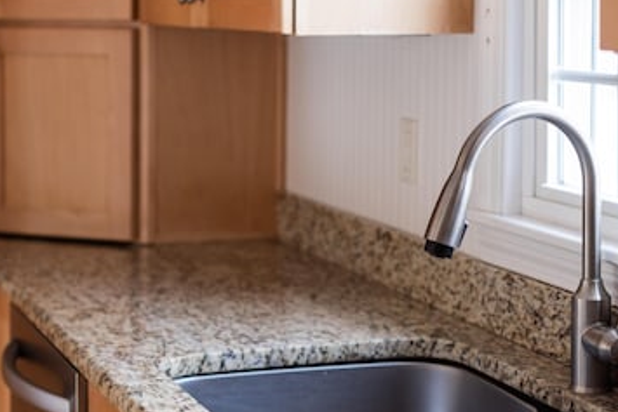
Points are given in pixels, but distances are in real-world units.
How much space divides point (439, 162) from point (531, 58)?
315mm

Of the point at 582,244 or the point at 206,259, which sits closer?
the point at 582,244

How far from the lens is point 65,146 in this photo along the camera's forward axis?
3162 mm

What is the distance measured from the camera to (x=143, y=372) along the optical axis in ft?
6.69

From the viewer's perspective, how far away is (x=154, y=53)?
3078 millimetres

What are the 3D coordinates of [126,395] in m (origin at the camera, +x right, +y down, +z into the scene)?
(-0.23, 0.24, 1.93)

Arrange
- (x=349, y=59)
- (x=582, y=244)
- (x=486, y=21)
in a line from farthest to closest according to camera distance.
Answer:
(x=349, y=59) > (x=486, y=21) > (x=582, y=244)

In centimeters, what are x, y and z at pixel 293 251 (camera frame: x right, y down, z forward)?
(-3, 9, 308)

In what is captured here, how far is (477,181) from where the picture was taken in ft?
7.80

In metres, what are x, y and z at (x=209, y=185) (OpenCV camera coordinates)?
(-0.21, -0.04, 3.18)

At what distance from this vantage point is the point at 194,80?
3.13m

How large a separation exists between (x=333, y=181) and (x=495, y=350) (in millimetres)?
849

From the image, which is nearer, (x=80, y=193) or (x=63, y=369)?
(x=63, y=369)

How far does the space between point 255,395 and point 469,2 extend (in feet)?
2.30

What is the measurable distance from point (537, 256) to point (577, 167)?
159 millimetres

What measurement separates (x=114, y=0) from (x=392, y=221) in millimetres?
759

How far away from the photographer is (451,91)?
2452 mm

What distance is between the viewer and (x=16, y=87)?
3.18 meters

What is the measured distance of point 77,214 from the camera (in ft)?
10.4

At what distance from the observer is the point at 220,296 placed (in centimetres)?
259

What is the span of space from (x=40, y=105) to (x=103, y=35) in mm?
210

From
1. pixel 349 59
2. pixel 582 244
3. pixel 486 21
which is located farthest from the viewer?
pixel 349 59
